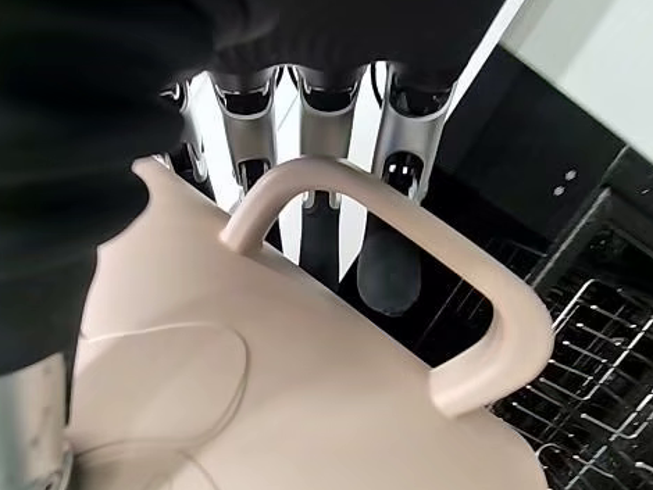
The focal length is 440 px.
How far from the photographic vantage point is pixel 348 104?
0.434 ft

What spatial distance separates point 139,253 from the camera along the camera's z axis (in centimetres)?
10.6

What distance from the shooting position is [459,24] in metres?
0.07

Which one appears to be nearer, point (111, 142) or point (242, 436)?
point (111, 142)

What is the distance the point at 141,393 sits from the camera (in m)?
0.10

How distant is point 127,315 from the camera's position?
10.3 centimetres

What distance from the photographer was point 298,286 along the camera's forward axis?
4.34 inches

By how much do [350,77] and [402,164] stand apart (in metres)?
0.03

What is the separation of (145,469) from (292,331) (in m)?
0.04

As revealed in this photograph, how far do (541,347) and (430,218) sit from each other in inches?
1.39

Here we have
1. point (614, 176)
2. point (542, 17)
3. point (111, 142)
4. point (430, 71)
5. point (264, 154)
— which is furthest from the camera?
point (614, 176)

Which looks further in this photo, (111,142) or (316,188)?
(316,188)

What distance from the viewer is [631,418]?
1.337 feet

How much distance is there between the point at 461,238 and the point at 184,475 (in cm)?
7.9

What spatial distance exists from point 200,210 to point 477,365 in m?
0.08

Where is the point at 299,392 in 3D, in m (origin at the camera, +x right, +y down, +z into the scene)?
(-0.006, 0.035, 0.103)

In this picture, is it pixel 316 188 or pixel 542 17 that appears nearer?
pixel 316 188

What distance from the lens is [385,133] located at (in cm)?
12.7

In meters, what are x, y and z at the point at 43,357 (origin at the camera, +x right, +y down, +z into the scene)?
(-0.042, 0.017, 0.061)

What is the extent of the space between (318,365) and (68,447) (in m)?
0.06

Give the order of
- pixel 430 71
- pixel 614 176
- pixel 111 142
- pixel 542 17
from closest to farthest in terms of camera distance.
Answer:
pixel 111 142, pixel 430 71, pixel 542 17, pixel 614 176

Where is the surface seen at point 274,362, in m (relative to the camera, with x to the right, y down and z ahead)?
(-0.012, 0.028, 0.104)

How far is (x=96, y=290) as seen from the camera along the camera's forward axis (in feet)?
0.33
